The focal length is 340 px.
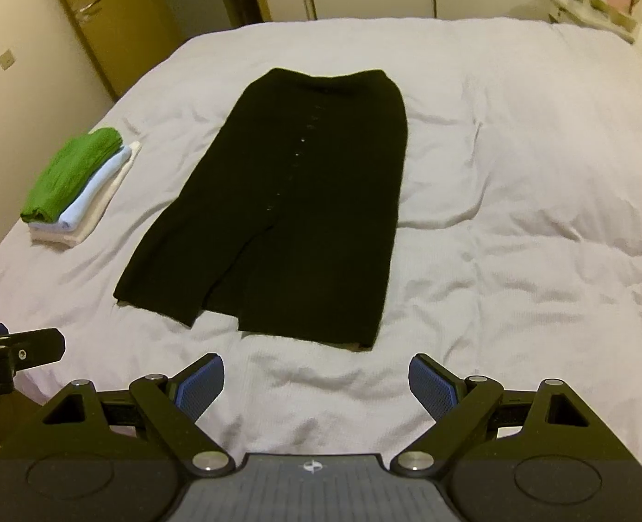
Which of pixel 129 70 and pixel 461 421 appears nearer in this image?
pixel 461 421

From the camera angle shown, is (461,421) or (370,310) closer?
(461,421)

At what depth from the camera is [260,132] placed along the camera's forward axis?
70.2 cm

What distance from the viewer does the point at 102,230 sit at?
2.073 ft

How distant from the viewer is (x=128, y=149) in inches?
29.79

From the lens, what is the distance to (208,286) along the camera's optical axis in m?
0.489

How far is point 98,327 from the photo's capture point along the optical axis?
1.576 feet

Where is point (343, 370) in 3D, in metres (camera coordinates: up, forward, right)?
(-0.128, 0.391, 0.027)

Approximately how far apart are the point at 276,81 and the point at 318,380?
0.744 meters

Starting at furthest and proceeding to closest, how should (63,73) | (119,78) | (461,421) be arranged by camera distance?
(119,78) → (63,73) → (461,421)

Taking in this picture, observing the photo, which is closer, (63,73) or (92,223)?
(92,223)

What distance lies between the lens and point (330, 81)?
76.3 cm

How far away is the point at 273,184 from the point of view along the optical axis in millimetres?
605

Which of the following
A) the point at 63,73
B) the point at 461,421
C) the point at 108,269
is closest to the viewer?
the point at 461,421

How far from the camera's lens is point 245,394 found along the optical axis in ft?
1.293

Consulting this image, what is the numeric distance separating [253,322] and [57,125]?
1.973 meters

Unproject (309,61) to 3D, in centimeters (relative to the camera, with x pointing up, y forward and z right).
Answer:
(58.3, 88.3, -3.1)

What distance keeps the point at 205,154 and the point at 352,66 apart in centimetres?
46.7

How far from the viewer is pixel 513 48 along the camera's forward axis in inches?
26.48

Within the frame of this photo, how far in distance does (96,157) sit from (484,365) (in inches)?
34.35

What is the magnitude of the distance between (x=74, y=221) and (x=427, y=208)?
0.727m

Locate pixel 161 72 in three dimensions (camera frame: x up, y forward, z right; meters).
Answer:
(0.742, 1.086, -0.611)

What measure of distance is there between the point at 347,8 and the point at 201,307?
2.189 meters
